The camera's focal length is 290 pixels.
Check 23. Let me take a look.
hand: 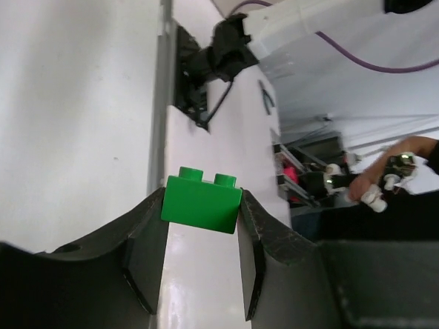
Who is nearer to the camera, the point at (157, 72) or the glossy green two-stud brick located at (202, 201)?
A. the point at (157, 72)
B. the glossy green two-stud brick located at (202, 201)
B

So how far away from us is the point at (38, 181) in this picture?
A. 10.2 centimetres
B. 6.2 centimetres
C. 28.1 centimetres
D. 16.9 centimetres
C

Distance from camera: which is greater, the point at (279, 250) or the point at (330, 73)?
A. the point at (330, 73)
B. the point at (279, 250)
A

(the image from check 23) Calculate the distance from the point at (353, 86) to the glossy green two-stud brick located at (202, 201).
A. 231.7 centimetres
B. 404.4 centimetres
A

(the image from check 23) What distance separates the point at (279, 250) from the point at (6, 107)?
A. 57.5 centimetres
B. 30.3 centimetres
B

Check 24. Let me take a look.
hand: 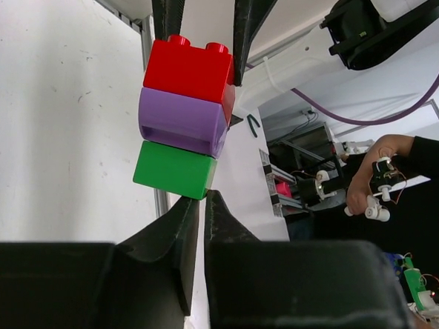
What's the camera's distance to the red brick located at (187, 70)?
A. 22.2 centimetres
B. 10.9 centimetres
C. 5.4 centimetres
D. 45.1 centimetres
B

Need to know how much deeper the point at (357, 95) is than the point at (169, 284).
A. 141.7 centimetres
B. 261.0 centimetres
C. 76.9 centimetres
B

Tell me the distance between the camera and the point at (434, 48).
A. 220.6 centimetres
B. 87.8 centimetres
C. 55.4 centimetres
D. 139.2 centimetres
A

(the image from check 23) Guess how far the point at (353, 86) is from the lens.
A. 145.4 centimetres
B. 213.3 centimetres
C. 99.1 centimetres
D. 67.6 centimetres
B

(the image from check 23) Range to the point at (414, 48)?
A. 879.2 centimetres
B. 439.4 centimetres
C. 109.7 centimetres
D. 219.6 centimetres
C

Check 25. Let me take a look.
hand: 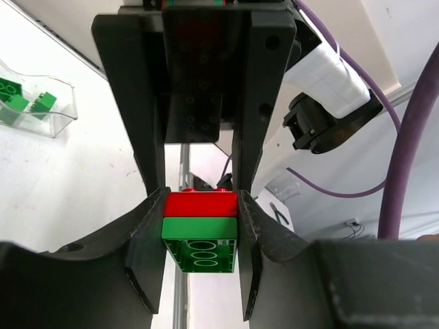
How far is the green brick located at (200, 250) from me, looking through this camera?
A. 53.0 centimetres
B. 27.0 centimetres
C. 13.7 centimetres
C

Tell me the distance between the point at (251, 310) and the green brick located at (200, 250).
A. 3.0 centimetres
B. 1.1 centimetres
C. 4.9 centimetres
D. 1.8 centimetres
C

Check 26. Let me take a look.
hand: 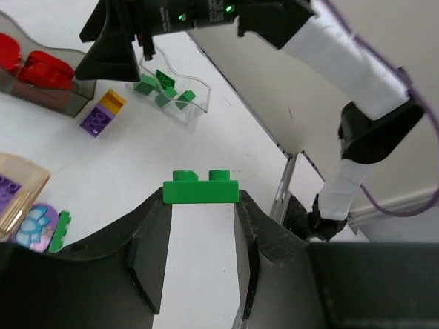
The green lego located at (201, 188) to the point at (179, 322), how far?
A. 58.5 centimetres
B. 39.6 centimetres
B

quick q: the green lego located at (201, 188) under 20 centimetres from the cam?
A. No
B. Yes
B

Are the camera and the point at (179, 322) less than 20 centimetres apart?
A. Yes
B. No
B

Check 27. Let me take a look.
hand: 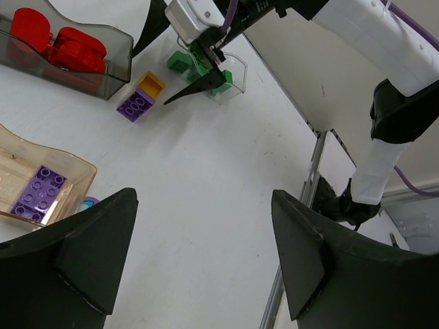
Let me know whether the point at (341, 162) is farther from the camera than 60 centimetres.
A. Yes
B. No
A

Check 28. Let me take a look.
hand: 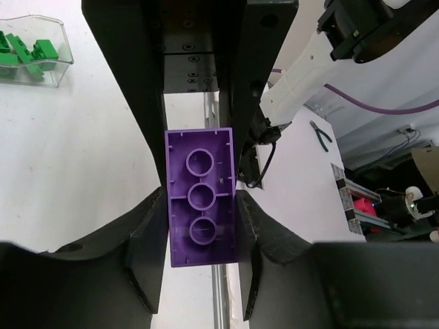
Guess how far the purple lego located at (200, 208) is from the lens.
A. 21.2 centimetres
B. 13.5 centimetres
B

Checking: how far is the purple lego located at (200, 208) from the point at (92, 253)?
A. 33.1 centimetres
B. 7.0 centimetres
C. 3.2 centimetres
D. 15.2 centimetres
B

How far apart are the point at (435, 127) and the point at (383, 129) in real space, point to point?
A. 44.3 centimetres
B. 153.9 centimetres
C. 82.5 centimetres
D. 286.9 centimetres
A

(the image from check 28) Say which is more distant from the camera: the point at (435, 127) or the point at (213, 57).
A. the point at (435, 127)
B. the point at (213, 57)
A

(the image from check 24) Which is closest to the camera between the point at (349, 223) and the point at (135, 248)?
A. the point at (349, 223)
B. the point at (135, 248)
B

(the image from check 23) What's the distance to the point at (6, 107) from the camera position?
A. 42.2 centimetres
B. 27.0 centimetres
B

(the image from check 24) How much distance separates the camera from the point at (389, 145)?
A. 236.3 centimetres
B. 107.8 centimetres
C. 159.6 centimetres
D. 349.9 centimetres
B

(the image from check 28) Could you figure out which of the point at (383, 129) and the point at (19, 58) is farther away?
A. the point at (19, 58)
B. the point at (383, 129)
B

